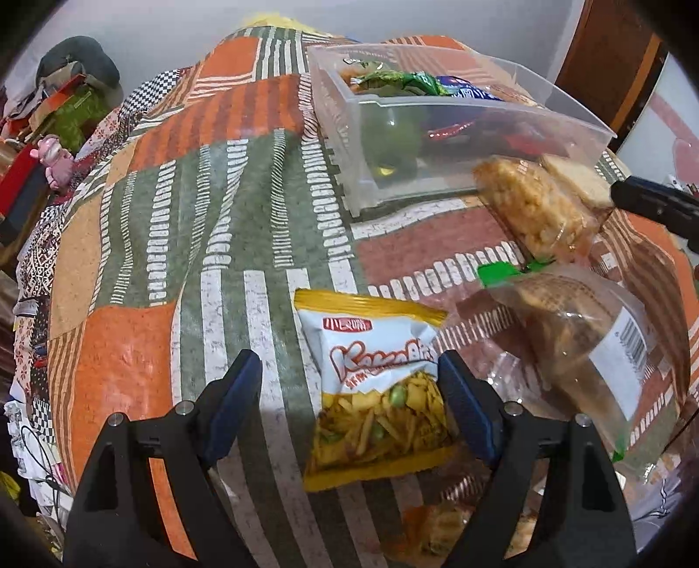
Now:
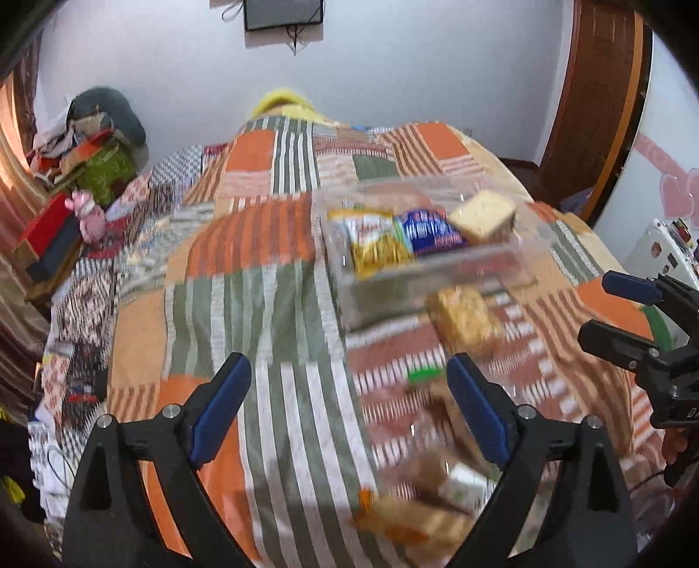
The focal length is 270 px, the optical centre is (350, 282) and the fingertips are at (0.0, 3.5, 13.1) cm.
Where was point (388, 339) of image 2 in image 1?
[422, 225]
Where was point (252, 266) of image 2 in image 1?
[214, 141]
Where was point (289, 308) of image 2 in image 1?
[262, 183]
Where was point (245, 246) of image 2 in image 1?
[207, 120]
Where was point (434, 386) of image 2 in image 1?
[519, 290]
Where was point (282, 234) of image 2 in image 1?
[258, 105]
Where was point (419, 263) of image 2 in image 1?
[462, 99]
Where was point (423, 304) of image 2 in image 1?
[469, 185]
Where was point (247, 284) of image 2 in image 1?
[205, 162]
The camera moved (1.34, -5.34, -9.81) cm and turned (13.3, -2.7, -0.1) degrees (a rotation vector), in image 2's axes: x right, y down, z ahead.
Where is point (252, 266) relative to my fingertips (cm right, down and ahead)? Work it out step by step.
Same point in image 1: (214, 141)
Lens distortion: too large to triangulate
Depth: about 30.5 cm
Right of the camera: about -11.6 cm
Down from the camera: about -2.0 cm
From the fingertips = (right, down, depth) - fingertips = (-11.6, -2.0, 30.5) - (0.0, 3.5, 13.1) = (-11.6, -5.5, 17.4) cm
Between the fingers? no
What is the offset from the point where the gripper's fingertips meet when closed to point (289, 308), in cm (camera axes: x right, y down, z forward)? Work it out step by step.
Same point in image 1: (262, 183)
Lens distortion: too large to triangulate
Depth: about 27.5 cm
Right of the camera = (x - centre x) * depth / focal length = (289 - 350) * 27.5 / 270 = -6.2 cm
Down from the camera = (y - centre y) * depth / focal length = (308 - 282) * 27.5 / 270 = 2.6 cm
From the fingertips = (right, down, depth) - fingertips = (-6.2, 2.6, 27.5) - (0.0, 3.5, 13.1) = (-6.2, -0.9, 14.4) cm
Between the fingers? no
